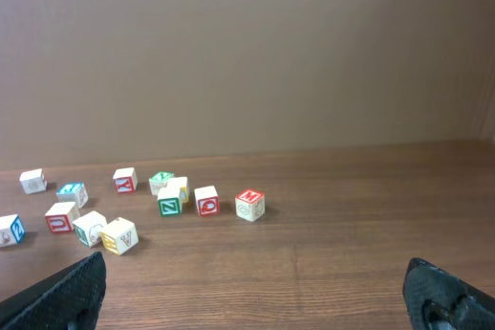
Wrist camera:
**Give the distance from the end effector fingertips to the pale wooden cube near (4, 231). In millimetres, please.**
440 millimetres

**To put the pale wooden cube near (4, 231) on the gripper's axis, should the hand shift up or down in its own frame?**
down

